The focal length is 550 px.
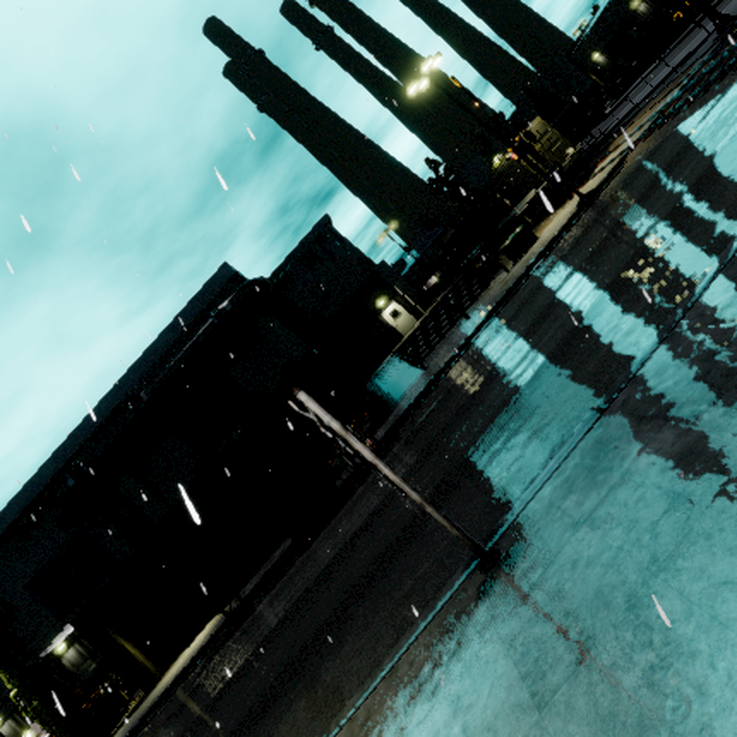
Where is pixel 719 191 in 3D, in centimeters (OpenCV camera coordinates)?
(625, -320, 962)

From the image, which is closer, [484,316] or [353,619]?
[353,619]

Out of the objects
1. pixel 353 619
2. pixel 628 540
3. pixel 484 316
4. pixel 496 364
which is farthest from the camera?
pixel 484 316

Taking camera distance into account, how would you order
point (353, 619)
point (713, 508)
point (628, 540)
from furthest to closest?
point (353, 619)
point (628, 540)
point (713, 508)

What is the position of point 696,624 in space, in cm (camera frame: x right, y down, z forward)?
(195, 150, 341)

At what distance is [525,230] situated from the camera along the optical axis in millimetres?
26611

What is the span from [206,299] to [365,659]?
808 inches

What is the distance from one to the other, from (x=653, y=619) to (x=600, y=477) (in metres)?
1.97

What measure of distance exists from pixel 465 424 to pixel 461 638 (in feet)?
25.6

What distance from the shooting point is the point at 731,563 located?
3499mm

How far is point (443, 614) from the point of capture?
638 cm

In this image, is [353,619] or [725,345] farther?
[353,619]

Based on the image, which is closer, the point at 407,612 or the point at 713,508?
the point at 713,508

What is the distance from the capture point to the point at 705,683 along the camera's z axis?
3.11 meters

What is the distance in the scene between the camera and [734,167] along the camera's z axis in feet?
32.3

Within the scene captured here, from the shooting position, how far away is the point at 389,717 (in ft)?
18.9

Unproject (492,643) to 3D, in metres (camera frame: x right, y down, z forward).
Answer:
(1.11, 2.43, 5.12)

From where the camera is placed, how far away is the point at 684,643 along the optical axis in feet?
11.1

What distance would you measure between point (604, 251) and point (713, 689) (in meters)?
12.6

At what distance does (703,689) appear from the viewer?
10.1 ft

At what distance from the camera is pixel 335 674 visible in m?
8.75

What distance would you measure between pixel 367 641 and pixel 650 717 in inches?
233

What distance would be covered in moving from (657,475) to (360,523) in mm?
11205
